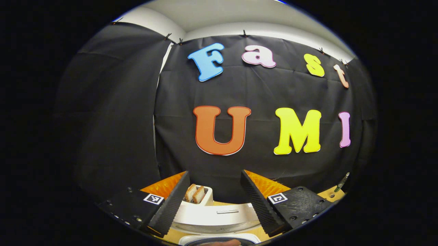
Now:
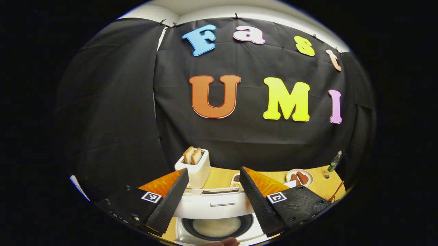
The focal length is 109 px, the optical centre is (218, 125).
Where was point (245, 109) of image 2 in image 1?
[254, 144]
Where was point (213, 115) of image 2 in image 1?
[219, 152]
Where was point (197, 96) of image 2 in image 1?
[201, 130]
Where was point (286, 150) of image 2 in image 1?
[295, 183]
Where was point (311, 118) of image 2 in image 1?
[322, 147]
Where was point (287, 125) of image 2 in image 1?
[297, 157]
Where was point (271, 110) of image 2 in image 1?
[282, 145]
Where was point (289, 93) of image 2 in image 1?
[301, 124]
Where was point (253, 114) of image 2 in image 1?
[263, 150]
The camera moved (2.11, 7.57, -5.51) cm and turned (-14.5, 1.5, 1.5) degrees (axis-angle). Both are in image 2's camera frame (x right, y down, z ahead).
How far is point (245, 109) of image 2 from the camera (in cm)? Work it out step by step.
Same point in image 1: (254, 144)
Lens distortion: small
With the camera's turn undone = (254, 144) rotated by (14.5, -1.5, -1.5) degrees = (251, 115)
Shift in x = 251 - 245 = 6 px, too small to triangulate
Estimated depth ≈ 60.5 cm
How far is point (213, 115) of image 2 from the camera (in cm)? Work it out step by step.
Same point in image 1: (219, 152)
Lens distortion: too large to triangulate
Estimated depth ≈ 63.6 cm
